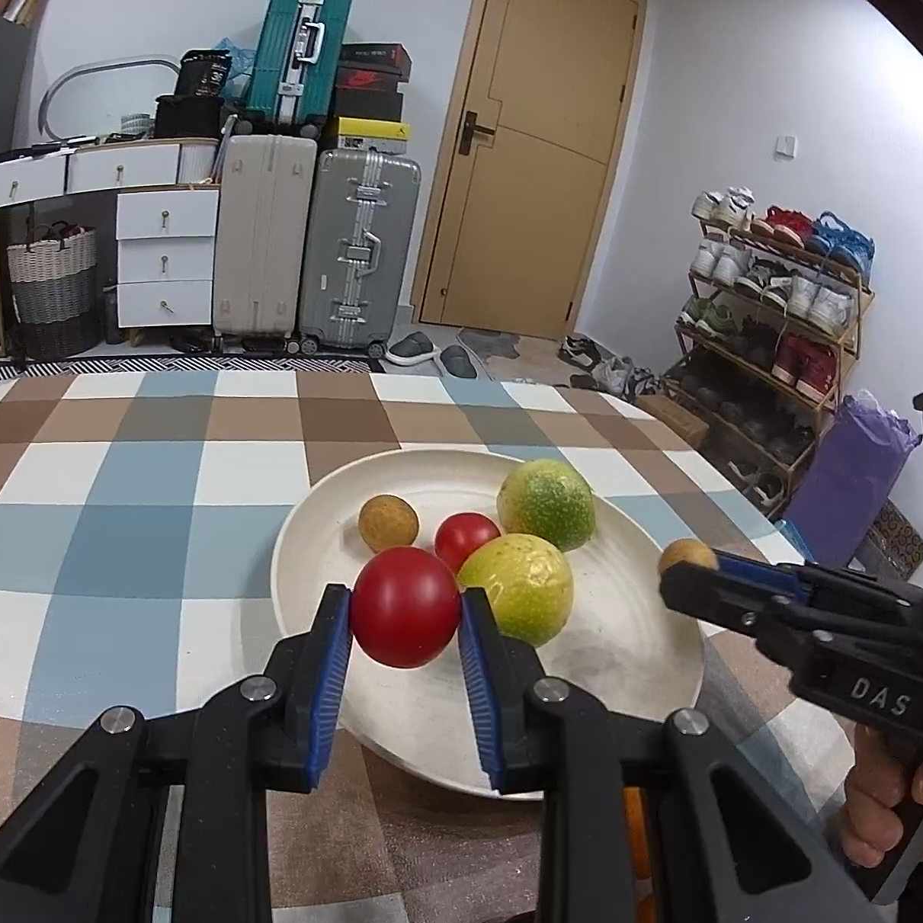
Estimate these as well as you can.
Q: Depth-wise, which is further back, the yellow-green citrus at 525,585 or the table stand suitcases at 357,245?
A: table stand suitcases
Q: Can you estimate how far the shoe rack at 777,306 is from the cream plate at 616,656? Use inches. A rough figure will do. Just the number.
A: 68
Q: open gripper how much for the red tomato at 405,607? Use inches. A rough figure will do. Just the number.
A: 1
Q: Calculate the distance from the red tomato at 405,607 to the checked tablecloth at 113,534. Use inches. A rough figure will do. Just the number.
A: 8
